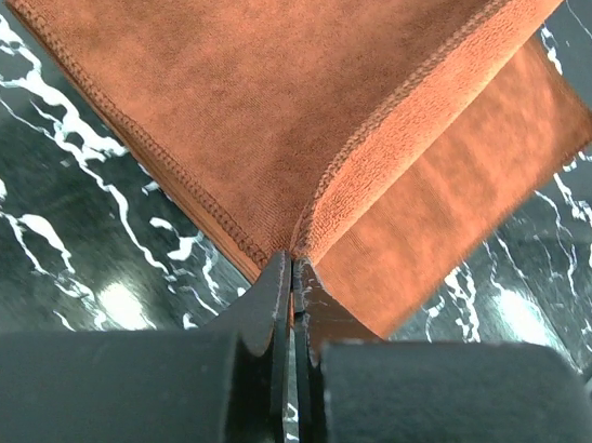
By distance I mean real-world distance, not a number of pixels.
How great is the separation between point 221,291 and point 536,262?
258mm

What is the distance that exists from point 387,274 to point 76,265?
0.658 ft

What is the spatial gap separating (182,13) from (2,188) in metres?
0.141

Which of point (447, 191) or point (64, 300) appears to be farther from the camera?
point (447, 191)

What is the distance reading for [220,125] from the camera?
0.222 m

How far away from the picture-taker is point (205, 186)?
0.690ft

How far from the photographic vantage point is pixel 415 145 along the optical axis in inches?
6.90

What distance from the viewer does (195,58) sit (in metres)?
0.234

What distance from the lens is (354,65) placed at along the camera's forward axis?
8.96 inches

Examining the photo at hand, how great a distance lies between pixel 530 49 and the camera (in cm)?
32.6

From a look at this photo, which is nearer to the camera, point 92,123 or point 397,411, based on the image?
point 397,411

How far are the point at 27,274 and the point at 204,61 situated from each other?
0.157m

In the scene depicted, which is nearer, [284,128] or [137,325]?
[284,128]

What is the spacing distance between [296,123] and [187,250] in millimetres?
107

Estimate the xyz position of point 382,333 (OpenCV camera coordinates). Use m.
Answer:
(0.062, 0.080, 0.301)

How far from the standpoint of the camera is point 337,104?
21.9 cm

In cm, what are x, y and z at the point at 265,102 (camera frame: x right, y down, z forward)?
(-1.6, -6.4, 22.4)

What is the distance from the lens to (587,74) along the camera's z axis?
0.349m

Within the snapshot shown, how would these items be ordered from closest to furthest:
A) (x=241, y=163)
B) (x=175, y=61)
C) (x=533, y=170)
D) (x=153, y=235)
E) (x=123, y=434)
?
1. (x=123, y=434)
2. (x=241, y=163)
3. (x=175, y=61)
4. (x=153, y=235)
5. (x=533, y=170)

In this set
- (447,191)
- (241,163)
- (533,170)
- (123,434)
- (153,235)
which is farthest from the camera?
(533,170)

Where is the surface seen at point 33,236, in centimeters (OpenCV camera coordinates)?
(-14.9, 0.8, 23.8)

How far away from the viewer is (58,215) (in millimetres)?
241

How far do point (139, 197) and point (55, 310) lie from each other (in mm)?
81
